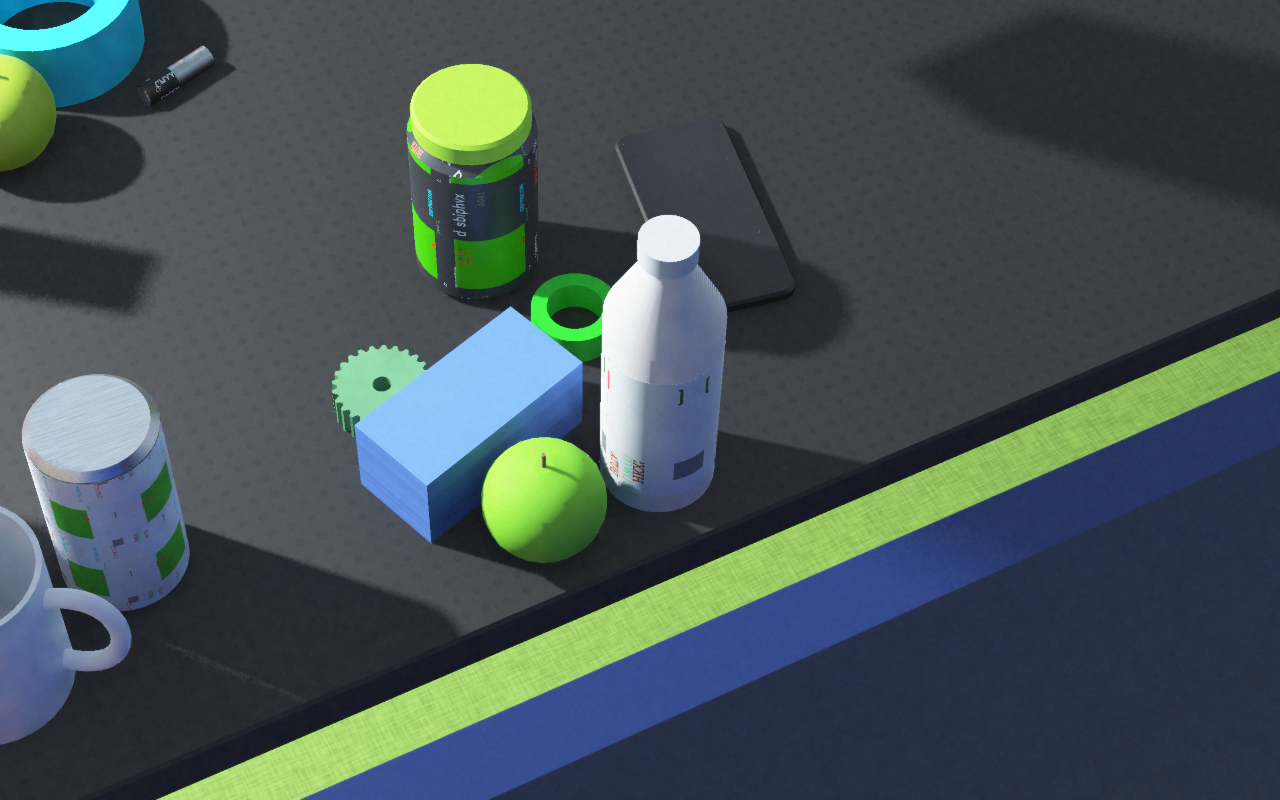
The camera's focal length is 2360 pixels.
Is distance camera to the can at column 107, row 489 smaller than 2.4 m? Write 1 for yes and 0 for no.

1

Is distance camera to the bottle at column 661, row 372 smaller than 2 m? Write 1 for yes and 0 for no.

1

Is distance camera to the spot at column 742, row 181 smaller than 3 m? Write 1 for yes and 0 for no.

1

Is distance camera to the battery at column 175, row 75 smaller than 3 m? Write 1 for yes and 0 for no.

1

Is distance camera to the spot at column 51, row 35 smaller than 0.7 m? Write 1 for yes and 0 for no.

0

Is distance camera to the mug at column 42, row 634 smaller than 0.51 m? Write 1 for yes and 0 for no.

0

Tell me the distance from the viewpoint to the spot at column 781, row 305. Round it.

1.4 m.

